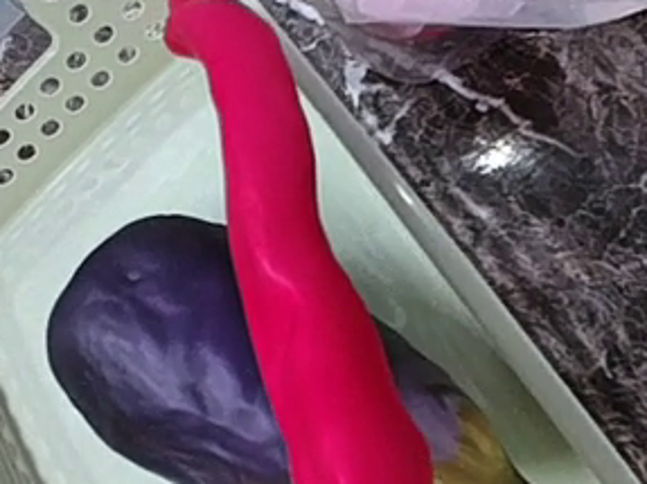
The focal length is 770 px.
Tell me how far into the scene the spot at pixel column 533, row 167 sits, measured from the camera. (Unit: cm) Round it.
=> Its depth is about 24 cm.
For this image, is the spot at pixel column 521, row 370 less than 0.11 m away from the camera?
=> no
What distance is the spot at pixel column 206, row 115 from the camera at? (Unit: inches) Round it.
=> About 12 in.
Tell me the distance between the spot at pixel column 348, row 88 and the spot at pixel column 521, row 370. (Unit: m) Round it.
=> About 0.16 m apart.
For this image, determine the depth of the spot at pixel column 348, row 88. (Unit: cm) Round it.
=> I'd estimate 28 cm.
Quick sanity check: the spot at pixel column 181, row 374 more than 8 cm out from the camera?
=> yes
